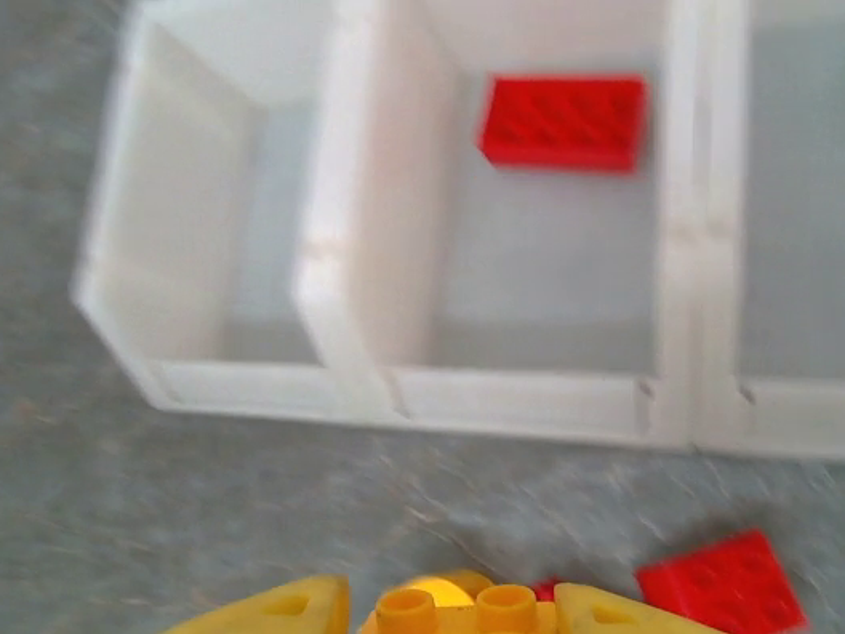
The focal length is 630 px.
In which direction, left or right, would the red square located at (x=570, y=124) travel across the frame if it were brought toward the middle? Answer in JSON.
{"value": "left"}

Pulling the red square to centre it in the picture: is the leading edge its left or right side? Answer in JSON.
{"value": "left"}

